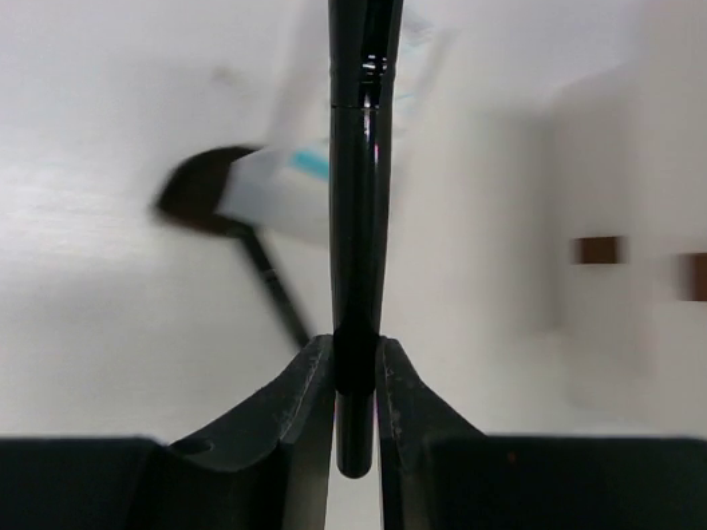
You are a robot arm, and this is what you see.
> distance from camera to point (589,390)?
0.406 m
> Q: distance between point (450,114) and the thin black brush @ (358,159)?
0.315 m
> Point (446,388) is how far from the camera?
0.398 m
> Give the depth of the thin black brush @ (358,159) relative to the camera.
0.116 m
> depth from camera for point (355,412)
0.141 m
